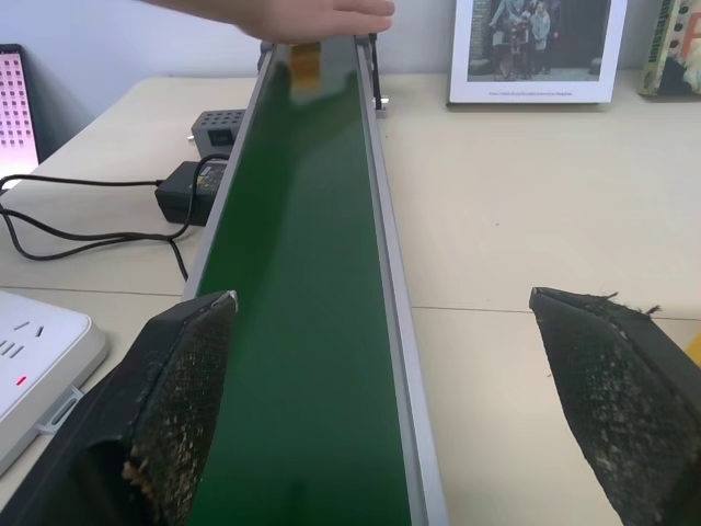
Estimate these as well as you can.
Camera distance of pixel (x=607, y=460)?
7.4 centimeters
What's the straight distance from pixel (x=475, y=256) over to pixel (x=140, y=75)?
59.7 centimeters
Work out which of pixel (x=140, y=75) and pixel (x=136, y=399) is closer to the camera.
pixel (x=136, y=399)
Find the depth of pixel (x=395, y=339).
17.1 centimeters
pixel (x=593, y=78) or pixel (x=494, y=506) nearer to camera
pixel (x=494, y=506)
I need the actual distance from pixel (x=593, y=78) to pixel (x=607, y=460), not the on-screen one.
48.0 centimeters
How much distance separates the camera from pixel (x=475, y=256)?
30.3 centimeters
